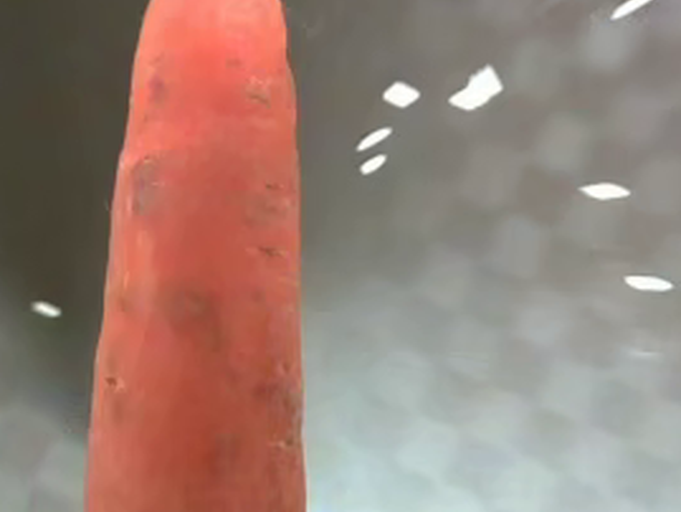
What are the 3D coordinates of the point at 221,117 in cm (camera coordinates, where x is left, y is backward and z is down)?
(1.5, -10.0, -1.7)

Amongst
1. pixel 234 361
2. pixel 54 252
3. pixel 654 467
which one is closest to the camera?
pixel 234 361

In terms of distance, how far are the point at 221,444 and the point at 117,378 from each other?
1.4 centimetres

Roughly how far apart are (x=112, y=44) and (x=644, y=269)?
13.1 cm

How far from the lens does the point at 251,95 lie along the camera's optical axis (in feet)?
0.34

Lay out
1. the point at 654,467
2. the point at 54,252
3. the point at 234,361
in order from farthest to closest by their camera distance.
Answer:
the point at 654,467
the point at 54,252
the point at 234,361

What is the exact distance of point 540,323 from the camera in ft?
0.65

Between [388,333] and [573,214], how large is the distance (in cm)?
5.0

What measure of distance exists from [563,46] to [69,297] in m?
0.12

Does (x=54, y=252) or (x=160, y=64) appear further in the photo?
(x=54, y=252)

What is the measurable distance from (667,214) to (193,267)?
14.3cm

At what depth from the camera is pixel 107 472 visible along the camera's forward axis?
83 millimetres

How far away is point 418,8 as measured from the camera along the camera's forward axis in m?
0.20

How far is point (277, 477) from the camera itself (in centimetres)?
8.6

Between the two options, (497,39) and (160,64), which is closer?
(160,64)

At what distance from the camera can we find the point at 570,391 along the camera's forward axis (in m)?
0.20

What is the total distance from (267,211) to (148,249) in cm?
1.5

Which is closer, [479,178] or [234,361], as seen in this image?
[234,361]

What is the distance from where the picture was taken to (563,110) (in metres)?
0.20

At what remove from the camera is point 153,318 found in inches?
3.50

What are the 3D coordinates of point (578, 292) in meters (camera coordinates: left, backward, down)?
(-0.053, -0.200, 0.009)

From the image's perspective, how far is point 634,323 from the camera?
202 millimetres

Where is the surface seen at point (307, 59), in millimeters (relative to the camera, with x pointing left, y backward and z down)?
(8, -191, -44)
